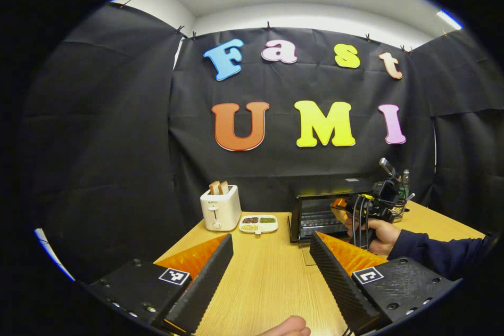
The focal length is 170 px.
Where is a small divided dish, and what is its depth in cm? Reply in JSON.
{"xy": [258, 223], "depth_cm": 60.8}
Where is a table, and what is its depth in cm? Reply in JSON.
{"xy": [265, 276], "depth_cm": 32.6}
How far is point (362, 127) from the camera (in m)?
0.858
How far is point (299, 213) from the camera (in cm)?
45.6
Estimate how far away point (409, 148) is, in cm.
81.5
